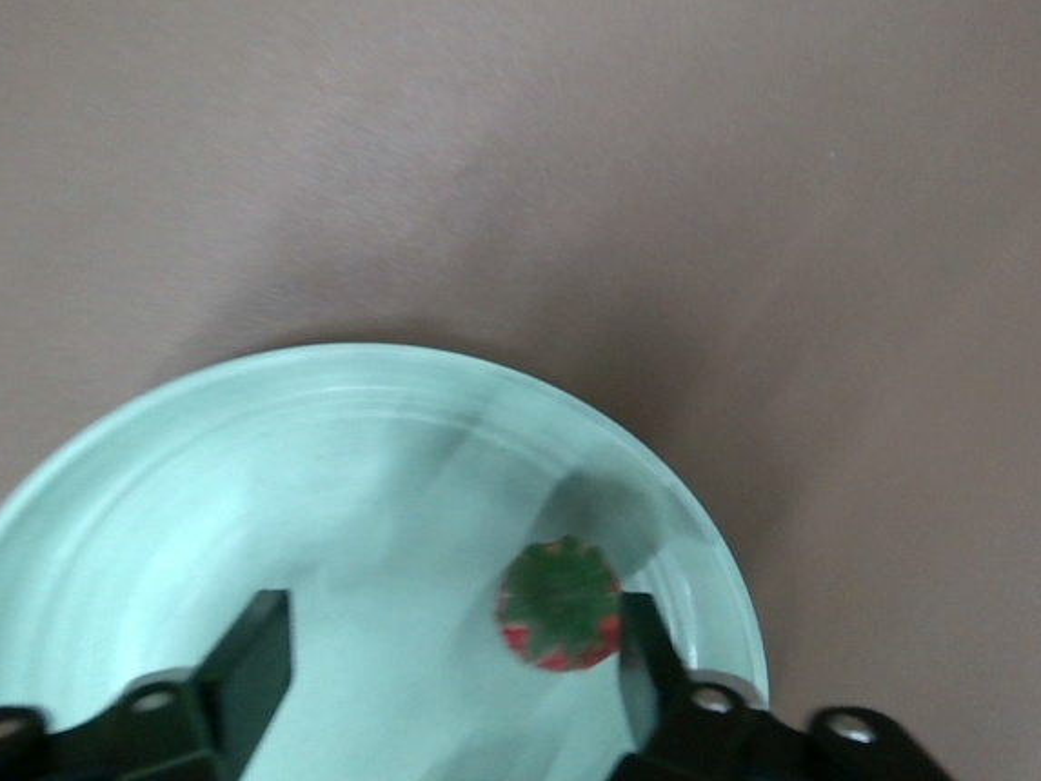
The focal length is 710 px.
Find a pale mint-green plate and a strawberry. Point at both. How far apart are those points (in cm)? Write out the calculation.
Pale mint-green plate: at (371, 480), depth ≈ 17.9 cm
Strawberry: at (556, 612), depth ≈ 17.3 cm
Difference in the image plane ≈ 5.6 cm
Depth difference = 17.9 − 17.3 = 0.6 cm
Distance = √(difference in the image plane² + depth difference²) = √(5.6² + 0.6²) = 5.6 cm
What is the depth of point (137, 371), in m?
0.176
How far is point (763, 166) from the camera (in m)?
0.185
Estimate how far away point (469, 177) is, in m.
0.179
